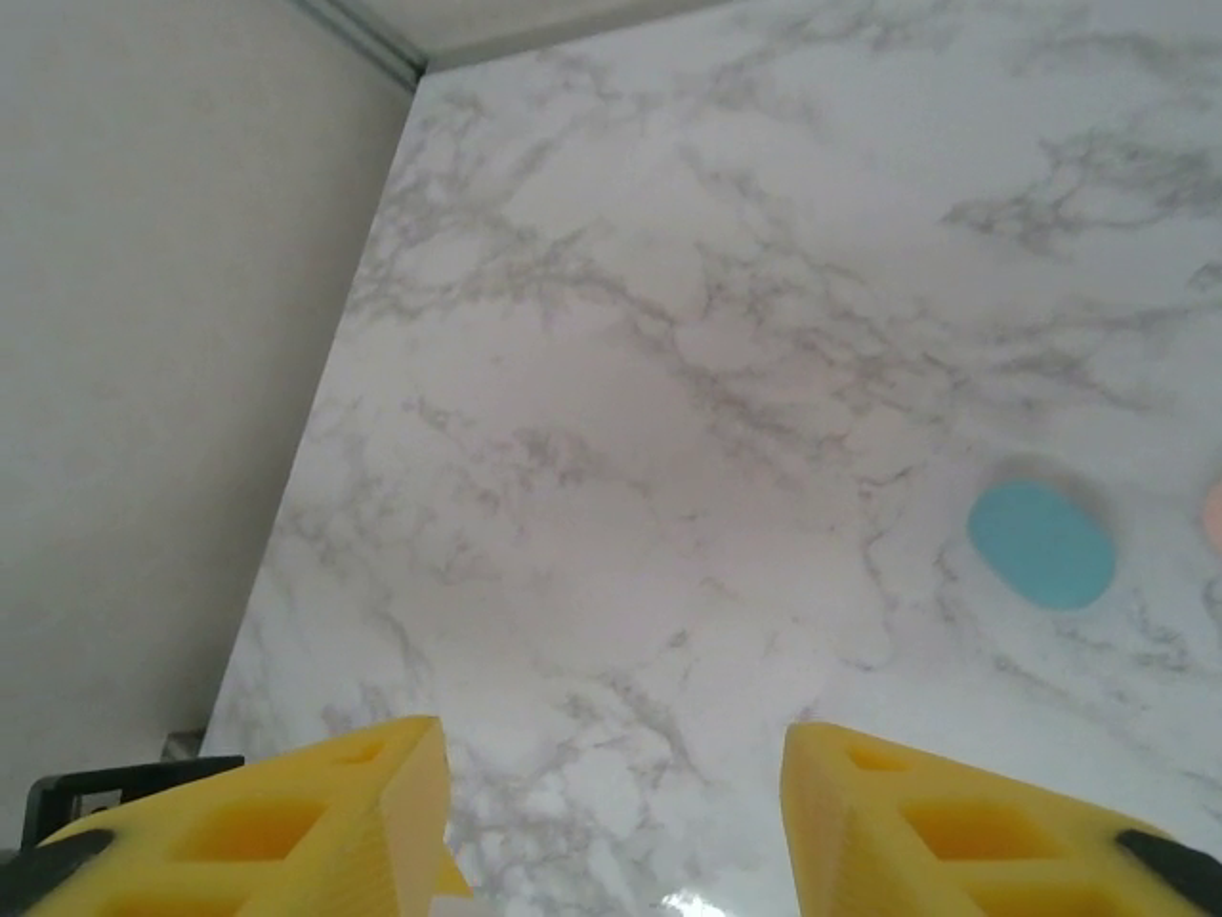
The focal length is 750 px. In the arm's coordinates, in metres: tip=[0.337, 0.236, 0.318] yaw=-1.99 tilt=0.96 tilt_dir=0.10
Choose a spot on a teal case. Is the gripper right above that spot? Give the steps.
Teal case: pixel (1041, 543)
Where the gripper would land: (1014, 723)
Gap right in the image: about 0.026 m
Gap up in the image: about 0.073 m
Image right, in the arm's axes = (cos(yaw), sin(yaw)) = (cos(-1.99), sin(-1.99)) = (-0.407, -0.913)
Image up, in the arm's axes = (-sin(yaw), cos(yaw)) = (0.913, -0.407)
Move = gap right * image right + gap up * image up = 0.026 * (-0.407, -0.913) + 0.073 * (0.913, -0.407) = (0.056, -0.053) m
Target = tip + move = (0.337, 0.236) + (0.056, -0.053) = (0.393, 0.183) m
Distance to move = sqrt(0.056^2 + (-0.053)^2) = 0.077 m
Lined up (within 0.02 m)? 0.077 >= 0.02, so no
